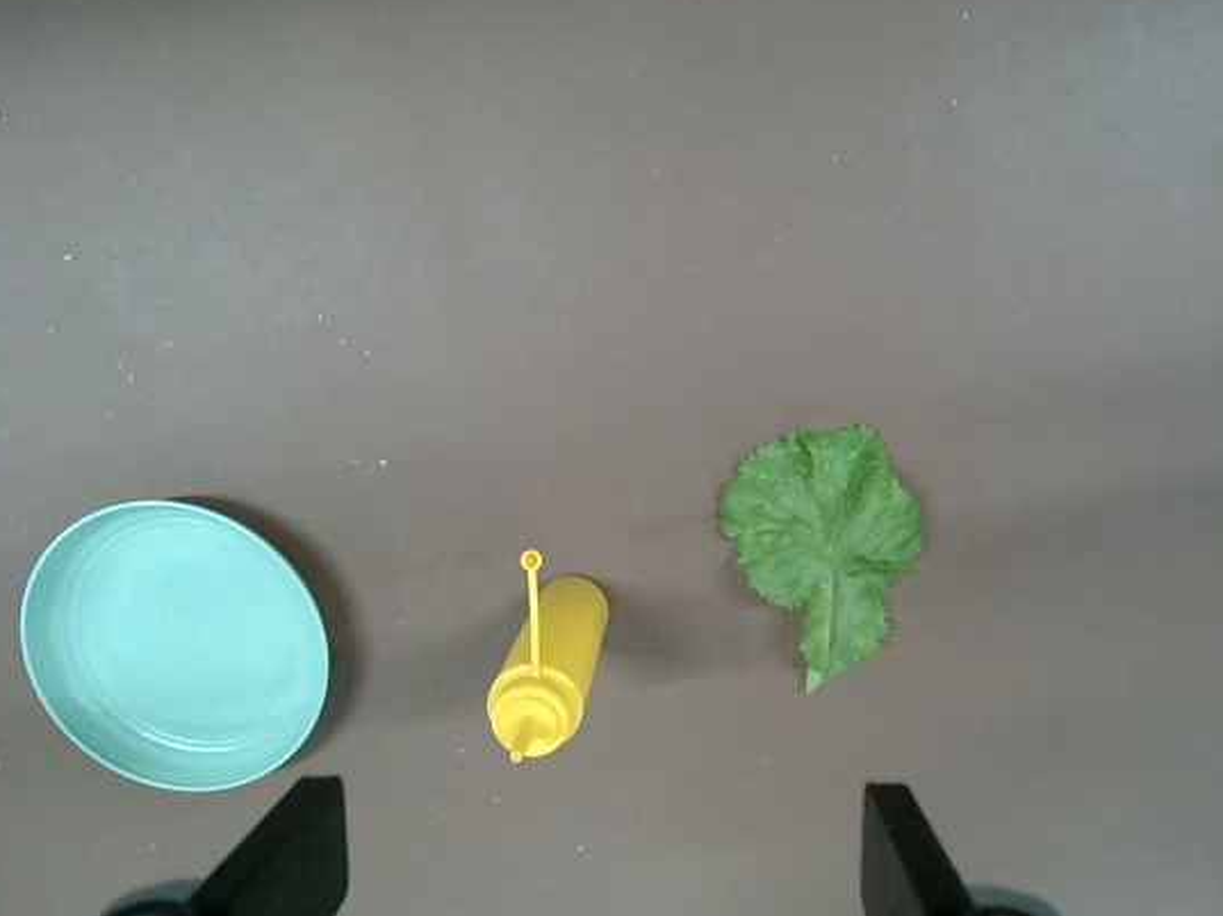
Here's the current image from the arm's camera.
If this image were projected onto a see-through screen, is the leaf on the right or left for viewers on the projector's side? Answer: right
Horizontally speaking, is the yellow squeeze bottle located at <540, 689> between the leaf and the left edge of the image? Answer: yes
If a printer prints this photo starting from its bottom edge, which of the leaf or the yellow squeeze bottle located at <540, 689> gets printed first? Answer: the yellow squeeze bottle
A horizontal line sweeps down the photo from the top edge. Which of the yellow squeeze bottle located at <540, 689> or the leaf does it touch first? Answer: the leaf
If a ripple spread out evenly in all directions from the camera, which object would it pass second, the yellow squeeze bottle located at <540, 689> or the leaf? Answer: the leaf
